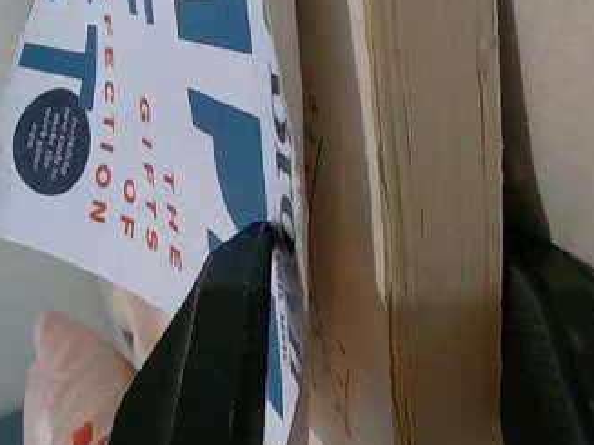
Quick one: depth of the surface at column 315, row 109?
95 mm.
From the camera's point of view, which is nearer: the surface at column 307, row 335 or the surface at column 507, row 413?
The surface at column 507, row 413.
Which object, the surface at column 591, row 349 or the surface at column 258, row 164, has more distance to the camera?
The surface at column 258, row 164.
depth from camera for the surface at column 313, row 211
104 mm.
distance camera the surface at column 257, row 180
113 mm.
